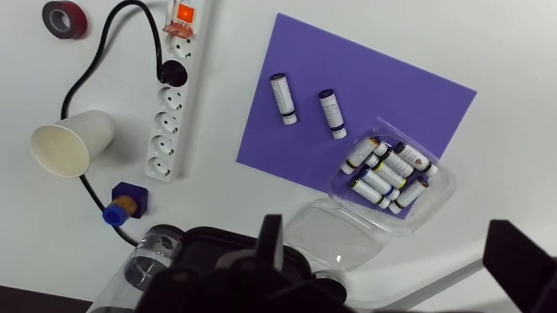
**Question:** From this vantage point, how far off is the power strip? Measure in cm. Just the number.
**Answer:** 55.2

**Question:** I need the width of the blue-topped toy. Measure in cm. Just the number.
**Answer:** 5.9

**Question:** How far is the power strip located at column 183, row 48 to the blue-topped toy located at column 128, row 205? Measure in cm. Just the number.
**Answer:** 30.3

